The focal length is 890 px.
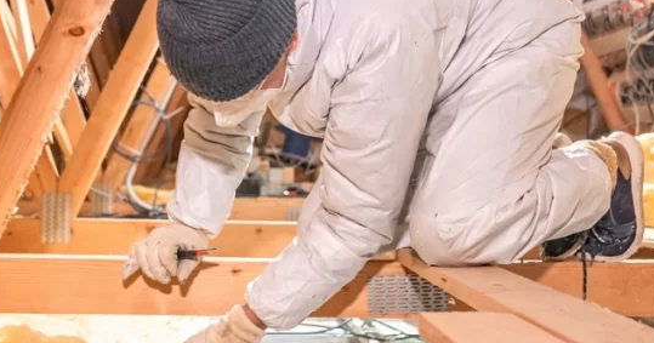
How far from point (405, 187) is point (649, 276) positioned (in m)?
0.71

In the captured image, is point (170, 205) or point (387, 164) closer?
point (387, 164)

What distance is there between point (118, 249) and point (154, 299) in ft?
3.16

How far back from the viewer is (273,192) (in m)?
4.30

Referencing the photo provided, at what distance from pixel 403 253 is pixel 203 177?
418 millimetres

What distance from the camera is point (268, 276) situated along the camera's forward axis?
55.5 inches

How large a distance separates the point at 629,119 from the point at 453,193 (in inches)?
109

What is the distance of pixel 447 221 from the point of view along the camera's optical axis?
4.91ft

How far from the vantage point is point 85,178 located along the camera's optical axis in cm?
247

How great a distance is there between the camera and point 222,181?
1726 mm

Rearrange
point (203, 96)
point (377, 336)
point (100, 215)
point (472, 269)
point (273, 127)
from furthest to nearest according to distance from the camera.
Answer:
point (273, 127), point (100, 215), point (377, 336), point (472, 269), point (203, 96)

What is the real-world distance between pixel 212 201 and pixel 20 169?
0.41 meters

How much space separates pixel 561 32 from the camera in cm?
160

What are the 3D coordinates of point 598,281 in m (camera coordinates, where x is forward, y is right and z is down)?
(1.80, 0.55, 0.22)

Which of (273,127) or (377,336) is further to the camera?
(273,127)

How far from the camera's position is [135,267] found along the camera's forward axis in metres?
1.65

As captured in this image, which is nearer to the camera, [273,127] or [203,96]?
[203,96]

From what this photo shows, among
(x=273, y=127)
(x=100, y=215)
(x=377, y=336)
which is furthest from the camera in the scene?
(x=273, y=127)

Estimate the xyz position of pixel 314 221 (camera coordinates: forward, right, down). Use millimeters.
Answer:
(1442, -20, 80)

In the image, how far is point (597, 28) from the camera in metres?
3.93

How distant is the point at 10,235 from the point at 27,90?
959 millimetres

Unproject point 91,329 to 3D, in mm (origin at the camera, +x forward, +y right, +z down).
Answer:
(2313, -614, 411)

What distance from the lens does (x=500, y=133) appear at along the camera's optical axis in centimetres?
149
